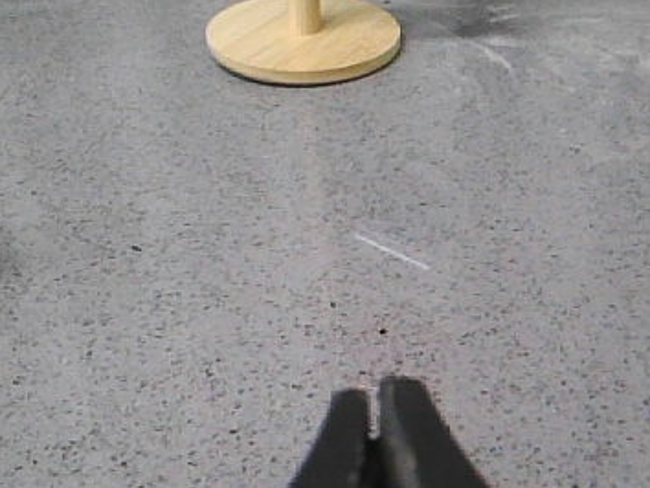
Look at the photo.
Q: What distance separates the spot at [138, 259] from the camera? Round it. Answer in a sentence.
A: From where the picture was taken, the spot at [138, 259] is about 40 cm away.
Q: Determine the distance from the spot at [83, 98] to the spot at [434, 66]. Round it. Answer in a sentence.
A: distance from the spot at [83, 98] to the spot at [434, 66] is roughly 21 cm
Q: How far into the scene is the spot at [298, 173], counting from the camera? Round it. Answer in a sentence.
A: The distance between the lens and the spot at [298, 173] is 46 cm.
Q: What is the depth value of the spot at [625, 257]? Round it. Answer in a sentence.
A: From where the picture was taken, the spot at [625, 257] is about 39 cm away.
Q: So how far away from us is the spot at [434, 66] in this picture? Round it. Answer in a sentence.
A: The spot at [434, 66] sits 56 cm from the camera.
Q: From this vantage point, how far off is the spot at [83, 98]? Round it. Answer in a sentence.
A: In this image, the depth of the spot at [83, 98] is roughly 54 cm.
Q: In this photo, does the spot at [601, 459] lie less than 64 cm from the point the shot was taken from?
A: Yes
Q: the camera and the spot at [452, 54] more than 30 cm apart?
A: Yes
